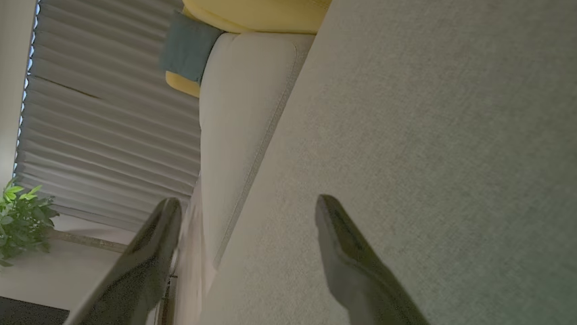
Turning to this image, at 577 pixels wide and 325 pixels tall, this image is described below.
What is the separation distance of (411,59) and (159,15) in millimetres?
3755

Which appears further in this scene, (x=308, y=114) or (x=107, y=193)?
(x=107, y=193)

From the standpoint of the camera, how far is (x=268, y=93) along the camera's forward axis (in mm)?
668

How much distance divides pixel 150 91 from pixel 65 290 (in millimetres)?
2221

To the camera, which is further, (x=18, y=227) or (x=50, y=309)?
(x=18, y=227)

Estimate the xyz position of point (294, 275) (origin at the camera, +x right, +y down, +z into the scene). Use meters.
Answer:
(0.005, 0.090, 0.262)

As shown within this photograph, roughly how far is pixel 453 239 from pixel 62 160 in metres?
4.380

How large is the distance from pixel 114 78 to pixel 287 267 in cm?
383.2

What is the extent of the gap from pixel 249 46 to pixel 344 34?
0.782 meters

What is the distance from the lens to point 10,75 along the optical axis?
3166mm

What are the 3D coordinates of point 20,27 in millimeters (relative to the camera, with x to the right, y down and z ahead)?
(-2698, -1382, 3063)

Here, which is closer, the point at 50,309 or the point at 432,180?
the point at 432,180

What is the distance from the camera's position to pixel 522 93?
0.153m

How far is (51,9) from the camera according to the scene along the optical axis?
3.116 metres

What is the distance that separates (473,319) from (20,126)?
4470 millimetres

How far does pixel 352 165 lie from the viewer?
0.239 meters

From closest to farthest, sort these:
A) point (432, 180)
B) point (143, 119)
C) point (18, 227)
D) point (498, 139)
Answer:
point (498, 139) → point (432, 180) → point (18, 227) → point (143, 119)

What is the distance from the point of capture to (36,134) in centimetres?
343.9

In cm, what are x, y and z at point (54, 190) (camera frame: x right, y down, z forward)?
(-283.4, 33.3, 368.3)

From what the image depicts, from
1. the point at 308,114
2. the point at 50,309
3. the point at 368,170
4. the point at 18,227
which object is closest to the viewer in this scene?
the point at 368,170

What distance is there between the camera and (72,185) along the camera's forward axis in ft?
12.210

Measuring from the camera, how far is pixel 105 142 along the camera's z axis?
3.647 meters

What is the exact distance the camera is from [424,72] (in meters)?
0.207
